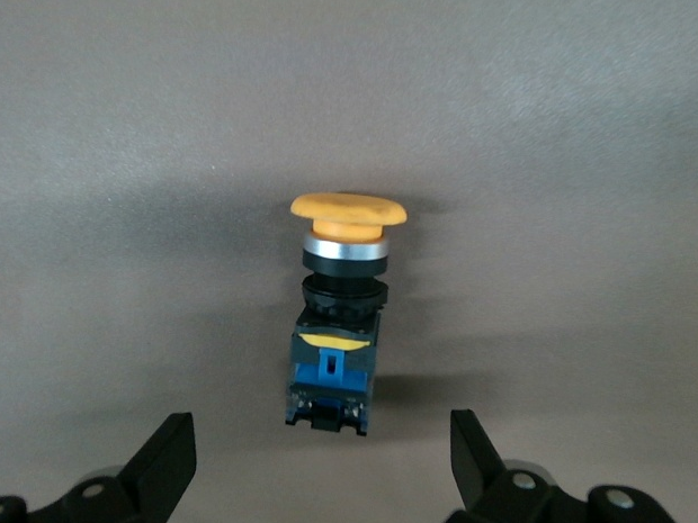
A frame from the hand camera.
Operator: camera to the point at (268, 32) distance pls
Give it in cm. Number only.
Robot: 15.4
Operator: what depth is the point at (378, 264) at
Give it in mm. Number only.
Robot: 143
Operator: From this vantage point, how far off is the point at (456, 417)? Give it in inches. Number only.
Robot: 5.5
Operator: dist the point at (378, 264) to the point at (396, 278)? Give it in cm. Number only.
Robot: 2.9
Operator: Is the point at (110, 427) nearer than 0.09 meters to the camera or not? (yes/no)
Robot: no
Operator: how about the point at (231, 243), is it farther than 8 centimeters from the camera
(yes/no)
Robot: yes
